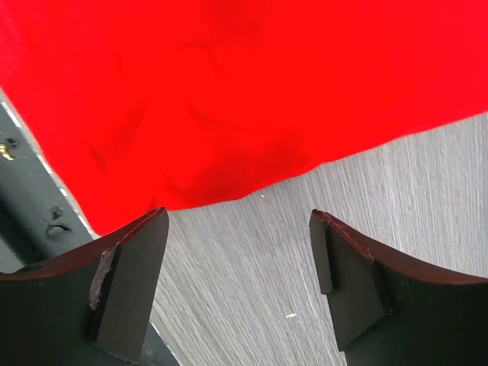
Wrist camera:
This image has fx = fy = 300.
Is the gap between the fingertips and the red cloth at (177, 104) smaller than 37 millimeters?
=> no
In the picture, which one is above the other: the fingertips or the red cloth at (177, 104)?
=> the red cloth at (177, 104)
